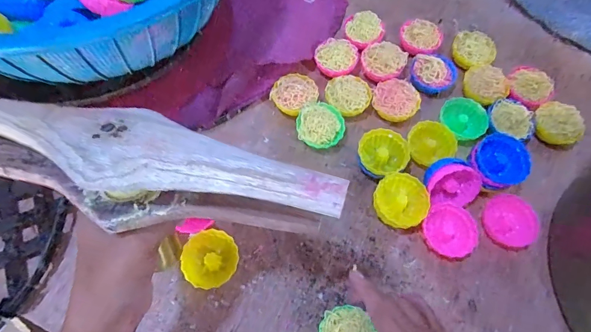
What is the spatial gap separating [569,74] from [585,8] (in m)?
0.156

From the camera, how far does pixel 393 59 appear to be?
19.46 inches

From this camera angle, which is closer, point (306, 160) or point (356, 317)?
point (356, 317)

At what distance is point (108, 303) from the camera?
0.788 feet

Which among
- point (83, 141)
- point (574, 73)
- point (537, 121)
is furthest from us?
point (574, 73)

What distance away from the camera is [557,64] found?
21.24 inches

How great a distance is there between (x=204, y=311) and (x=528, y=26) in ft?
2.043

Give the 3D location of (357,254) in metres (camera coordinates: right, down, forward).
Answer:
(0.071, 0.103, 0.419)

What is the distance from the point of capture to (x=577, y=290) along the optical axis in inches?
15.38

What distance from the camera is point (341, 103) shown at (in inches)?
18.70

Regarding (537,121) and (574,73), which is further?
(574,73)

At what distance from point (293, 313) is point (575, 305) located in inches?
11.94

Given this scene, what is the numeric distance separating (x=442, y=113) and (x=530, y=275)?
8.64 inches

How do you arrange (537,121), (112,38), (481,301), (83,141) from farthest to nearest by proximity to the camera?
(537,121), (481,301), (112,38), (83,141)

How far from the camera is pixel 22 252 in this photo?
1.323 feet

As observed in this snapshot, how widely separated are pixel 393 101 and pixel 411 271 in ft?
0.693

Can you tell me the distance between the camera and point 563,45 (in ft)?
1.818

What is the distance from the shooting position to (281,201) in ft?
0.665

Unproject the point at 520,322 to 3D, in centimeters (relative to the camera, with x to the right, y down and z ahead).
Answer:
(24.6, 17.1, 39.6)

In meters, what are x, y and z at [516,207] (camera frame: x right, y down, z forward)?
(0.261, 0.049, 0.429)

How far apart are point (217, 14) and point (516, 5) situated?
47.4cm

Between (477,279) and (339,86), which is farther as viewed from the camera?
(339,86)

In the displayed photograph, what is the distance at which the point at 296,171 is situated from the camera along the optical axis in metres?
0.207
